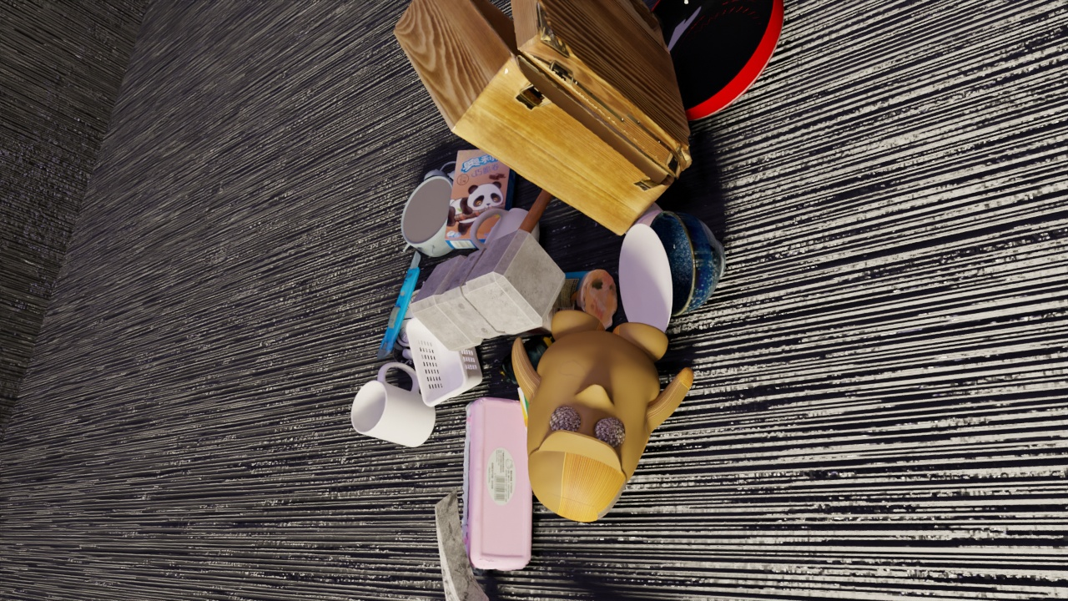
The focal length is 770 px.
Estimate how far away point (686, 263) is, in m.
0.807
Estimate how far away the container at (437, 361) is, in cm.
105.0
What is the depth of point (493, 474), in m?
0.885
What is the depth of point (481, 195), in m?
1.103
